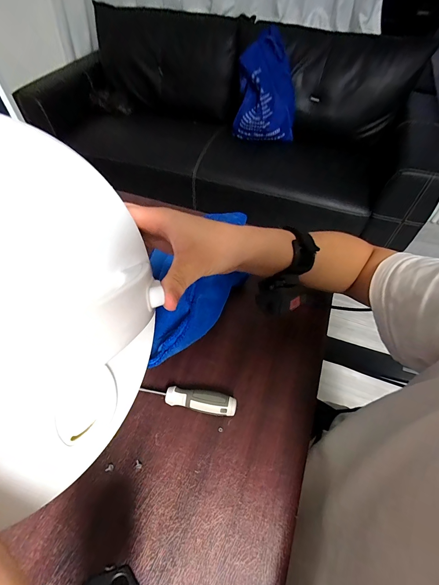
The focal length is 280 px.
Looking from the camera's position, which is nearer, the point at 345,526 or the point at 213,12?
the point at 345,526

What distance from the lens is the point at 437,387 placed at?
0.753 feet

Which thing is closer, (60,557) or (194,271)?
(194,271)

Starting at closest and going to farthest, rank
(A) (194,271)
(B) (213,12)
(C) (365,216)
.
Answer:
(A) (194,271), (C) (365,216), (B) (213,12)

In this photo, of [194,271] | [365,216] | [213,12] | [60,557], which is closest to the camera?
[194,271]

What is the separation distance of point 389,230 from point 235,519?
136.9 centimetres

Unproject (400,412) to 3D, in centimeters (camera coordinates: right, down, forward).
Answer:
(16.0, 10.8, 24.6)

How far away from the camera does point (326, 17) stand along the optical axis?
1.386 m

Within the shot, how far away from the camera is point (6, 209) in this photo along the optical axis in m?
0.143

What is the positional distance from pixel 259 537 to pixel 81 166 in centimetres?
36.6

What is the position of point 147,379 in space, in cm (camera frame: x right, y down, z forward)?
(-9.9, 12.0, 36.7)

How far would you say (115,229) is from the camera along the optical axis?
198mm

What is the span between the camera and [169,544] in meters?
0.265

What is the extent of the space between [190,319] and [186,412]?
12.0 centimetres

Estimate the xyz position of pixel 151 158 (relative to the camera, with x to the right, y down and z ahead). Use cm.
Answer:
(-45.6, -87.3, 190.4)

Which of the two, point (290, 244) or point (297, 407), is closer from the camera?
point (290, 244)

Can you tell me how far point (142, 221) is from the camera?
231mm

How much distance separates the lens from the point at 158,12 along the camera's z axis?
5.276ft

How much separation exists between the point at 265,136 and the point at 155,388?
55.40 inches

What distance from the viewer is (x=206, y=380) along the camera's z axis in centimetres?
37.4

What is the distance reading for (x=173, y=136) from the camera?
1771 mm

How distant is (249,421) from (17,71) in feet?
7.814

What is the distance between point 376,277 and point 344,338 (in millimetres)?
332
